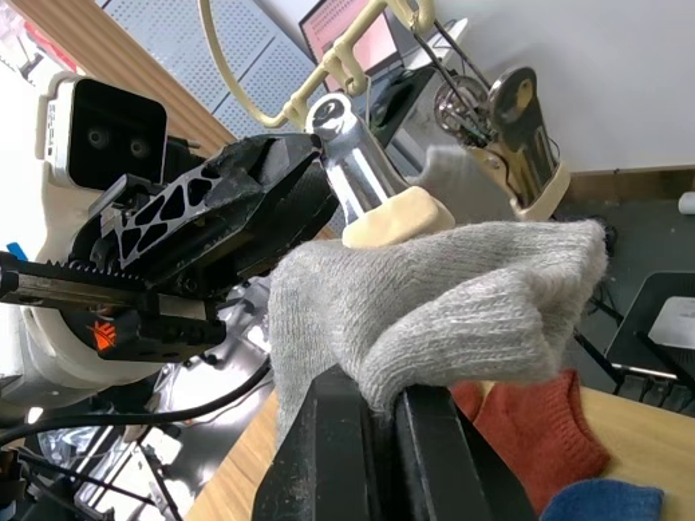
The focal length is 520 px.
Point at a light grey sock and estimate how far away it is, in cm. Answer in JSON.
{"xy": [470, 302], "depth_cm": 7.5}
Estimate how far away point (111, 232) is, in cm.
16.3
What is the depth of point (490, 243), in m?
0.086
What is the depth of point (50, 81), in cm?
18.3
